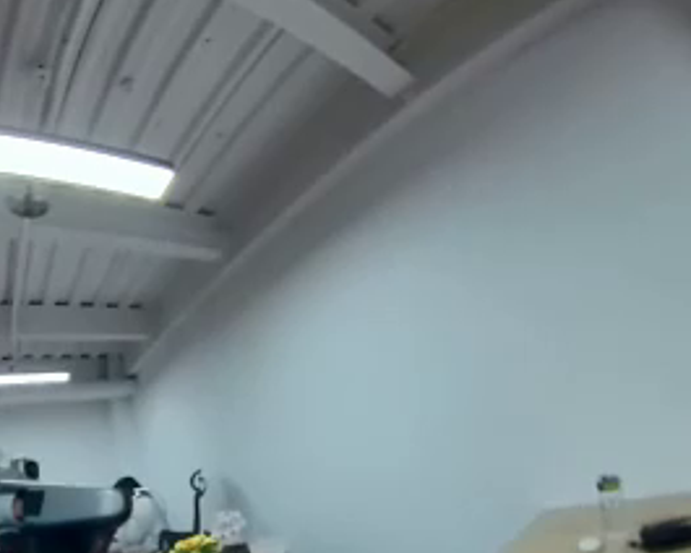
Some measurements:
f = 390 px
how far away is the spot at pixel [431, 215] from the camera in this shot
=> 166.7 centimeters.
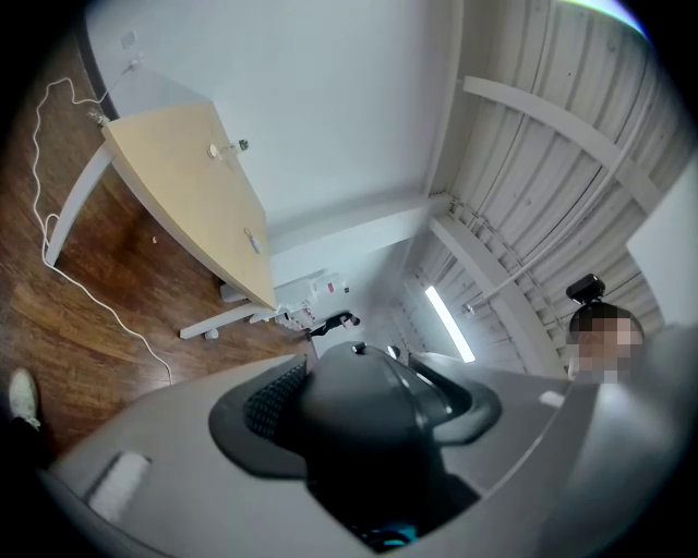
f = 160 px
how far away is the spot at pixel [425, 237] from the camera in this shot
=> 232.3 centimeters.
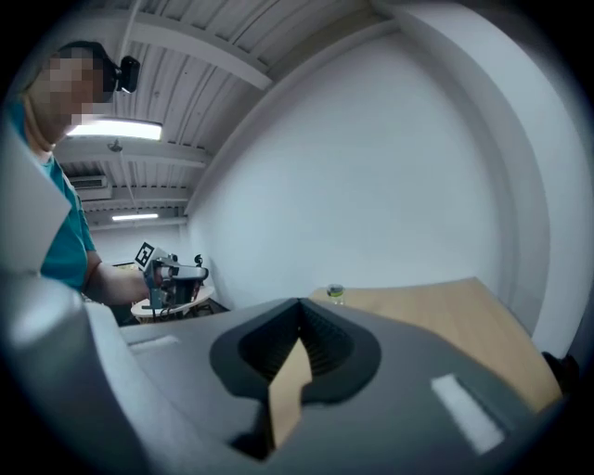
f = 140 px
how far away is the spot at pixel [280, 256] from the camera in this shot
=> 115.4 centimeters.
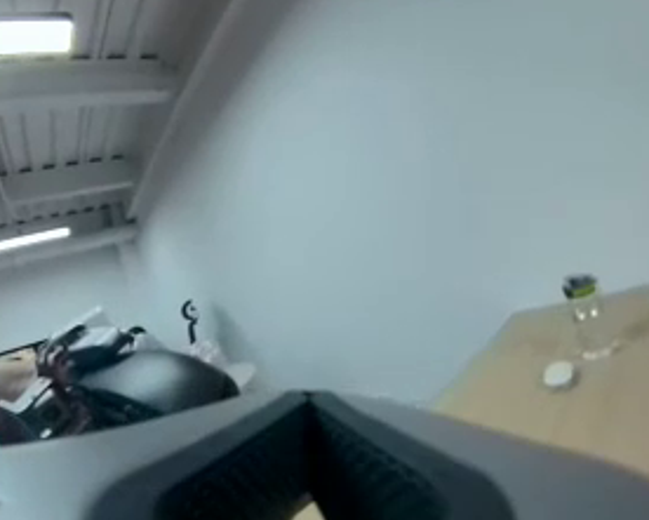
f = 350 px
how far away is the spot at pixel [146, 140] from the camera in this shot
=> 277.7 centimeters.
